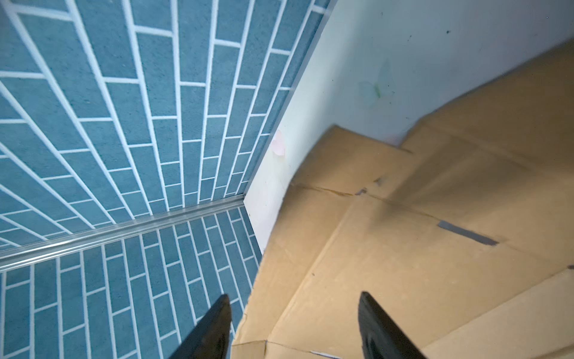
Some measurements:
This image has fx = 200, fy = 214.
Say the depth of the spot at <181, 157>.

The depth is 42.2 cm.

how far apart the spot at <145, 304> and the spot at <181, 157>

roughly 37.4 cm

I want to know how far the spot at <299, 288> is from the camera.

Depth: 16.0 cm.

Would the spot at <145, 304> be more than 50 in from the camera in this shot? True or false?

False.

